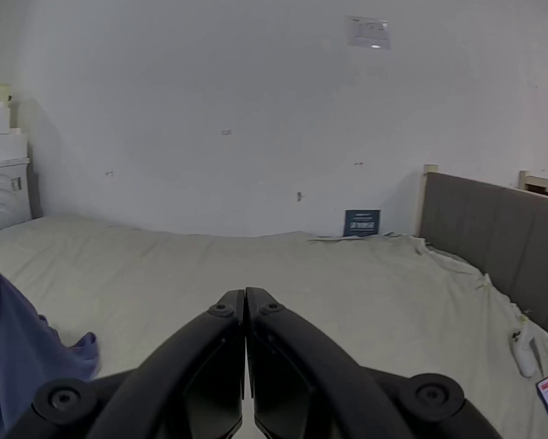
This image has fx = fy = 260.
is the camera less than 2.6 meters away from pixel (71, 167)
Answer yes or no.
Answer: yes
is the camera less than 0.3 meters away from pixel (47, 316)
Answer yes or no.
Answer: no
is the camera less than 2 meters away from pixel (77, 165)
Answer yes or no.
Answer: yes
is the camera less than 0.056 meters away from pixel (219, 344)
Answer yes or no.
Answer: no
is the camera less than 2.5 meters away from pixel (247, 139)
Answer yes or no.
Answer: yes
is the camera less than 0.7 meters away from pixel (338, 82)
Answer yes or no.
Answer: no
